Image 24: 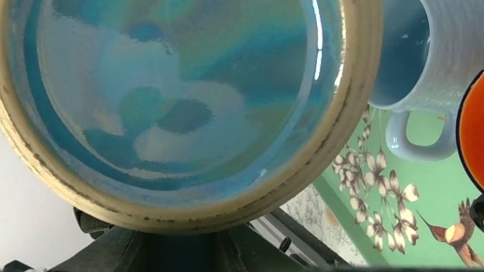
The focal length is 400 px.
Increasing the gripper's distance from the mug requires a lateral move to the left.
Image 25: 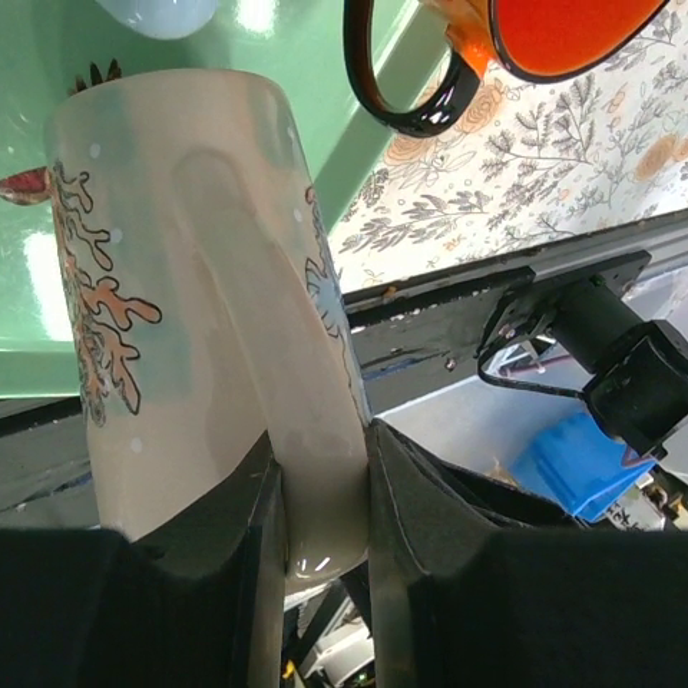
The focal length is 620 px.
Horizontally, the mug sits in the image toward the left.
